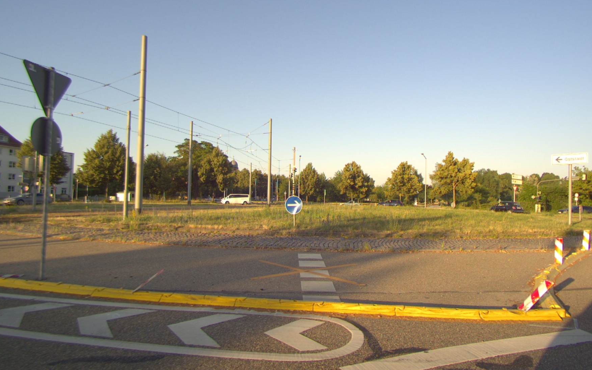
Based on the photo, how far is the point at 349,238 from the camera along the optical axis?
9.18 meters

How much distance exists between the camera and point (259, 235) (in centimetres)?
944

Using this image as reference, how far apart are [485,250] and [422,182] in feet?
232

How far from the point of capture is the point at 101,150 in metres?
55.1

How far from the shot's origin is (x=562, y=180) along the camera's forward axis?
62.1 meters

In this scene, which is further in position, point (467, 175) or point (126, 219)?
point (467, 175)

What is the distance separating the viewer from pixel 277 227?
10706 millimetres

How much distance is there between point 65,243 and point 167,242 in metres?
2.40

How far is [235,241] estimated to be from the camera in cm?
844

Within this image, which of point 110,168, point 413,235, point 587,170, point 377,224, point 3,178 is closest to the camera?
point 413,235

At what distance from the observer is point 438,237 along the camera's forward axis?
31.3 feet

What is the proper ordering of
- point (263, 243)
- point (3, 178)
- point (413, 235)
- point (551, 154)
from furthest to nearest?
point (3, 178) → point (551, 154) → point (413, 235) → point (263, 243)

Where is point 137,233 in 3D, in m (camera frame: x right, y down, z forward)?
(-4.46, 1.31, 9.22)

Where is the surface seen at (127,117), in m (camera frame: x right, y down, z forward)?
(-6.43, -2.49, 12.61)

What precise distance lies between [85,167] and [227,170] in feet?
83.2

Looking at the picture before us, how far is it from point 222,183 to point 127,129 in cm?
5765

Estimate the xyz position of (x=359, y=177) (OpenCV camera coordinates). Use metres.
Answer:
(13.60, -1.52, 71.11)

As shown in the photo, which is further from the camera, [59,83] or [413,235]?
[413,235]

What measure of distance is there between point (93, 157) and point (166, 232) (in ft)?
179

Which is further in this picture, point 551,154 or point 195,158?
point 195,158

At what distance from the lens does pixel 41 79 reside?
5132mm

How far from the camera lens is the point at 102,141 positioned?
5568 centimetres

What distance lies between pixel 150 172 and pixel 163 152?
9.66 meters
